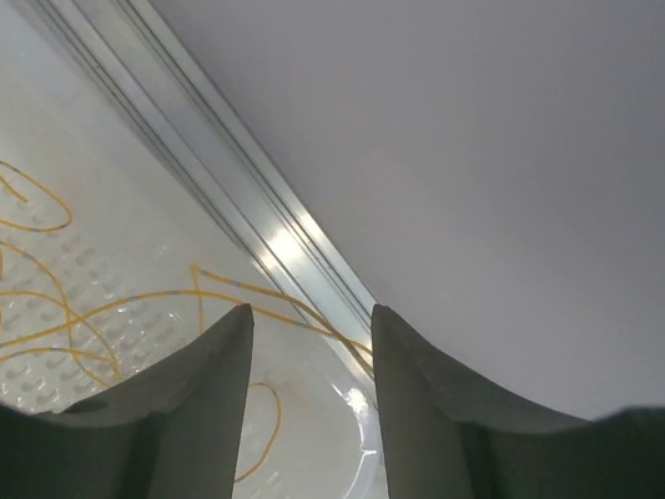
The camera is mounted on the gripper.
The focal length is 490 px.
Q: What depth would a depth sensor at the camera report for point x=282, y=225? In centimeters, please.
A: Around 29.1 centimetres.
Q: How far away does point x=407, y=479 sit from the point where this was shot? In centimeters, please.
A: Roughly 9.6 centimetres.
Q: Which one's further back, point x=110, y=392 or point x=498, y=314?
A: I'd go with point x=498, y=314.
